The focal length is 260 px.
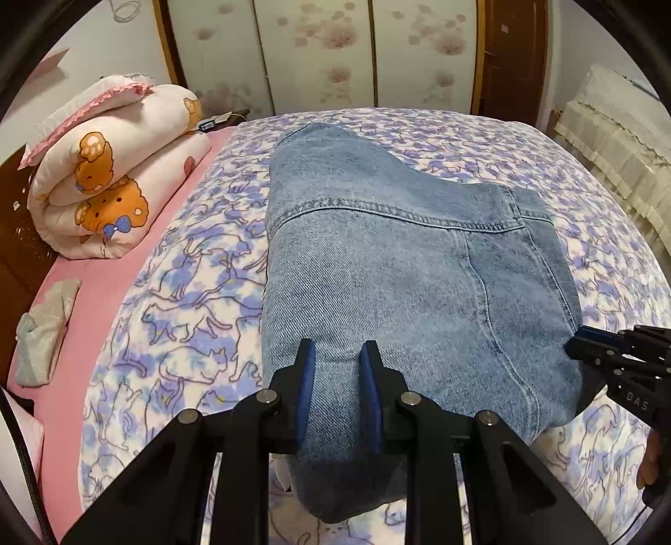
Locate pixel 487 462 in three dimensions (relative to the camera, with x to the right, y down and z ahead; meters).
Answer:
(0.040, 0.046, 0.046)

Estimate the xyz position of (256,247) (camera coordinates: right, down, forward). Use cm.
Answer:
(-14.0, -6.8, 45.4)

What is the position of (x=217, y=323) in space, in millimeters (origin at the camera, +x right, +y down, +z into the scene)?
(-174, 57, 358)

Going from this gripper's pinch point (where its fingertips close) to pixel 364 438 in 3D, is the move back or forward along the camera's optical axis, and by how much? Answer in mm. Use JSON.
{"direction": "back", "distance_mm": 37}

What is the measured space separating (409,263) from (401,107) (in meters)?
1.798

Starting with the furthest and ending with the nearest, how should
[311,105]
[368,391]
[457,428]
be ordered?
[311,105]
[368,391]
[457,428]

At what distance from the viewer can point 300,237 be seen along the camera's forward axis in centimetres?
15.1

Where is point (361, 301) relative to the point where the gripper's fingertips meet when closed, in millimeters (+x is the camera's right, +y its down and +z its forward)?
(14, -26, 3)

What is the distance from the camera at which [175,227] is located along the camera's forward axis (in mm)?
521

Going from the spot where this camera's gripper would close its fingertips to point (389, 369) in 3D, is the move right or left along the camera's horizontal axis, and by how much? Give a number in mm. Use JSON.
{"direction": "right", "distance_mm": 21}

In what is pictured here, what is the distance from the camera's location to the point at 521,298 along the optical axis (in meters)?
0.171

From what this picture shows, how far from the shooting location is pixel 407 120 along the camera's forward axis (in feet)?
2.696

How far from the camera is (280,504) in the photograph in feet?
0.679

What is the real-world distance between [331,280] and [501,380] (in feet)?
0.390

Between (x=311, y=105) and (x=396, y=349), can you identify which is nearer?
(x=396, y=349)

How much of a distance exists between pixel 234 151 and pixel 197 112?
0.806ft

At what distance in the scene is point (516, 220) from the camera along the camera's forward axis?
21.2 cm

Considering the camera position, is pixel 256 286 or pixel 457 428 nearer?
pixel 457 428

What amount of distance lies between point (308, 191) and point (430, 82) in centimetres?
179.9

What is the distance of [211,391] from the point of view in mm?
295

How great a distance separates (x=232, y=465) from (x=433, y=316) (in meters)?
0.133

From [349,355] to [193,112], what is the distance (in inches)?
39.16

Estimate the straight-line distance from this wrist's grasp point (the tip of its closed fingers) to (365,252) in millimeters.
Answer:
61

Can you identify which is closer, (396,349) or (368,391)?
(368,391)

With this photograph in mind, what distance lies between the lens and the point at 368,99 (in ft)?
4.620

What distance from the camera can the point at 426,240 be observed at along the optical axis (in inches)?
7.28

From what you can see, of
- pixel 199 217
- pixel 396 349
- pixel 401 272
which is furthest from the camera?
pixel 199 217
